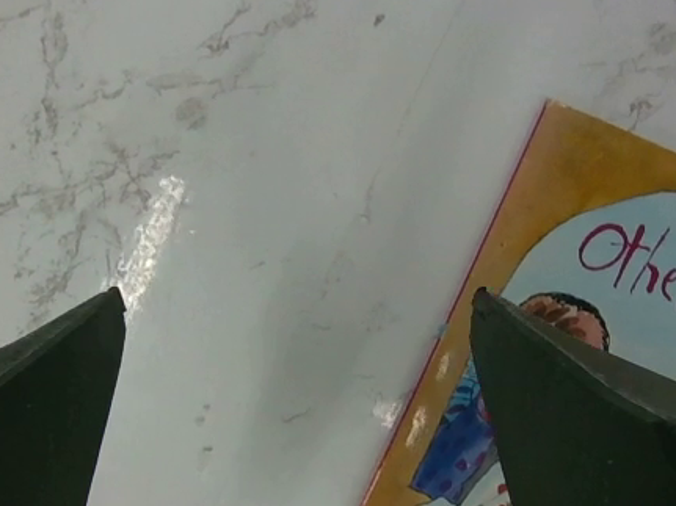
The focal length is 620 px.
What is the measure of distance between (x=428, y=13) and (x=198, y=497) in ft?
0.708

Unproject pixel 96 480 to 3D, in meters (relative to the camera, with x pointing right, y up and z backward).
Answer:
(-0.096, -0.090, -0.241)

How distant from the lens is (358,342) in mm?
245

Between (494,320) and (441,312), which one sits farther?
(441,312)

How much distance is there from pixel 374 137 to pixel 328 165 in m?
0.022

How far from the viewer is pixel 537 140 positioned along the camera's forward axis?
0.808 ft

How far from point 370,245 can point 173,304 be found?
0.083 m

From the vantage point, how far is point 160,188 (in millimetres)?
245

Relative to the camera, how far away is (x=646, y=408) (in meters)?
0.083

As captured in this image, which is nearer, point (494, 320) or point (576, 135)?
point (494, 320)

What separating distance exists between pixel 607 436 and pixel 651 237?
0.180 metres

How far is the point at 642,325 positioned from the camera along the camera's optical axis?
24.2cm

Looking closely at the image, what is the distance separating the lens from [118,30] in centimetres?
24.6

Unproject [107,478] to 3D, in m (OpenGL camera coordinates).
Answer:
(-0.092, -0.090, -0.241)

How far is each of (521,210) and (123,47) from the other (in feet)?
0.575

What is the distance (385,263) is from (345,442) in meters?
0.072

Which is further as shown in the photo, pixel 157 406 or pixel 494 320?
pixel 157 406

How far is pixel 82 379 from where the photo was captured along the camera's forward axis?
121 millimetres

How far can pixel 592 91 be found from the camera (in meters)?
0.250

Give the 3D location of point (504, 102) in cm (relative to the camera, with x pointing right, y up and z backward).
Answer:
(6.7, 6.1, -24.9)

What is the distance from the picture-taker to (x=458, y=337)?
0.243m
